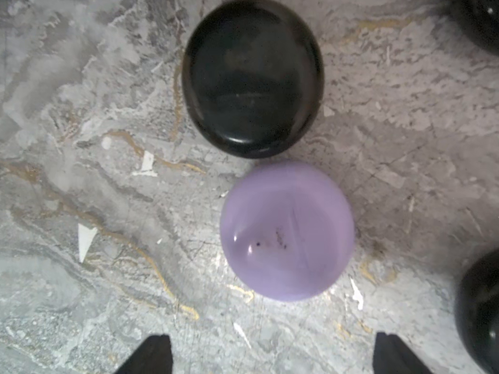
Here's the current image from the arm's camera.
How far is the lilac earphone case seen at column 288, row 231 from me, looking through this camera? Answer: 4.3 inches
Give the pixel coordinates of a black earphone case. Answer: column 253, row 77
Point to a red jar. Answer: No red jar in view, so I can't say.
